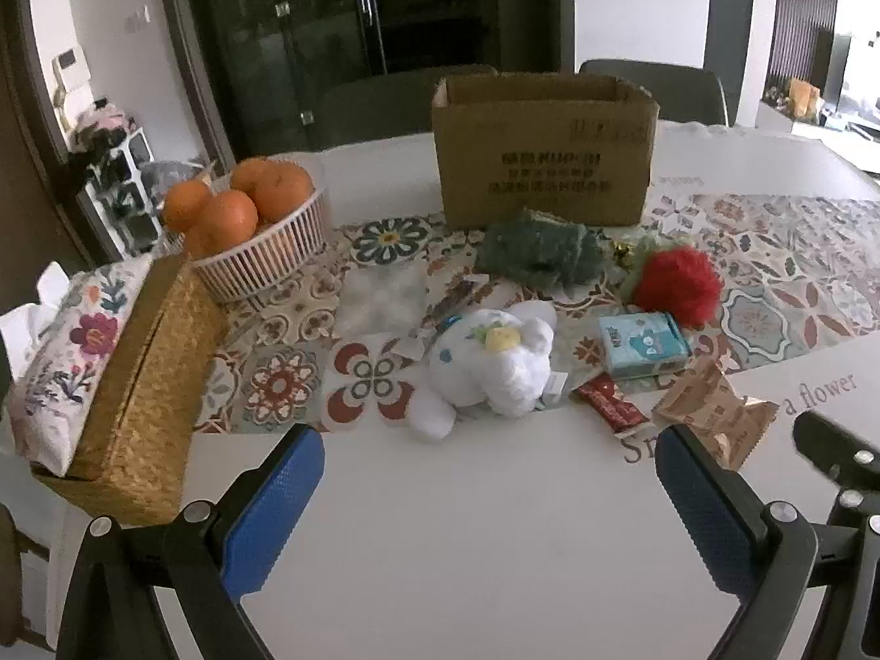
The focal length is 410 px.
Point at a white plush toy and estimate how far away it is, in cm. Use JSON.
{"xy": [492, 356], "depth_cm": 26.8}
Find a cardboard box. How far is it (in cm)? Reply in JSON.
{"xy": [565, 145], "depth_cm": 38.8}
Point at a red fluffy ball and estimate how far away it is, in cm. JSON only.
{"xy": [682, 285], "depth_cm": 32.0}
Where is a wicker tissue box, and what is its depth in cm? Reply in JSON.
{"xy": [173, 326], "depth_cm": 29.5}
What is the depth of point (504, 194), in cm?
43.3
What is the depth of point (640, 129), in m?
0.37
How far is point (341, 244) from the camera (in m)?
0.48
